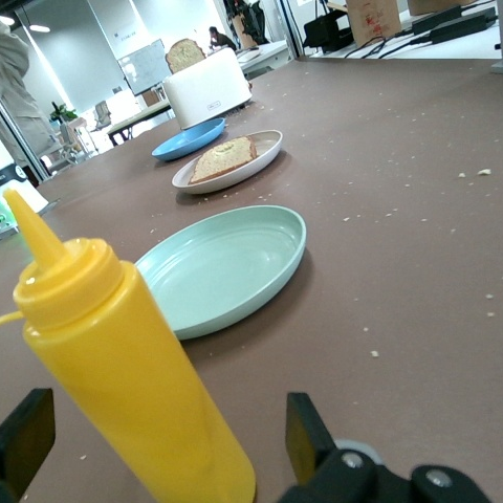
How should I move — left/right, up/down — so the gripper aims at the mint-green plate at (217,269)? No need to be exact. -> right: 1 inch, up: 1 inch
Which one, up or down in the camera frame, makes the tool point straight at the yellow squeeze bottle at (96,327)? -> up
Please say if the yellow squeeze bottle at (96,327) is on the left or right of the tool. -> left
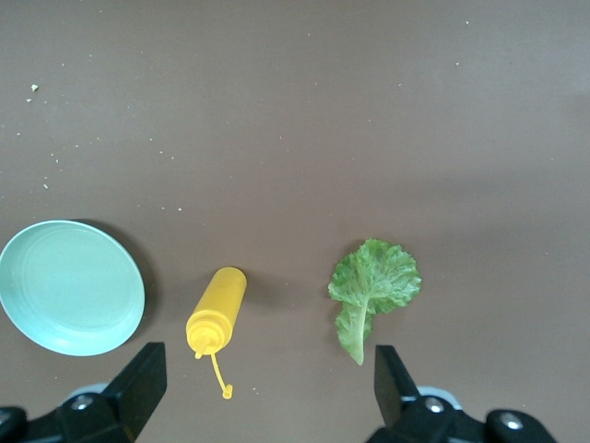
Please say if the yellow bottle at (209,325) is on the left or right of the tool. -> left
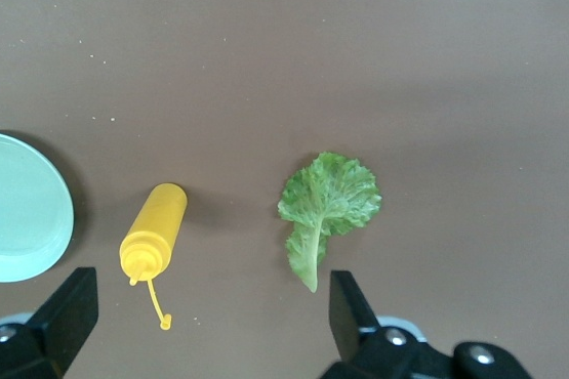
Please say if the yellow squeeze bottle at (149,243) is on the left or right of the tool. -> left
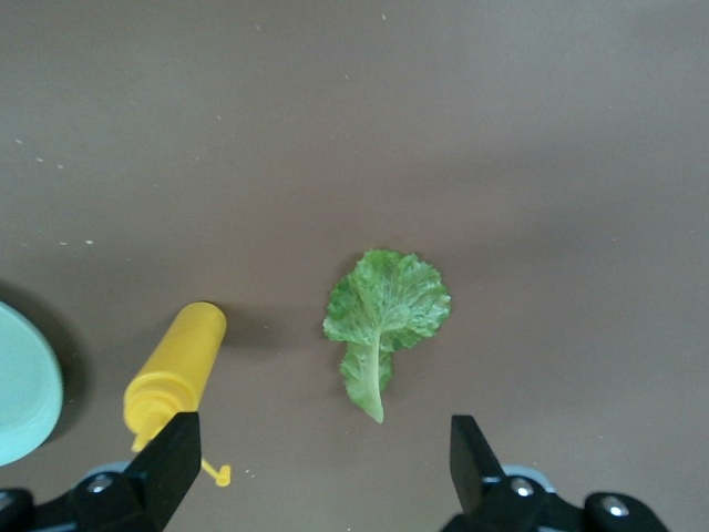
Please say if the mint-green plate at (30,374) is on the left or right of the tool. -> left
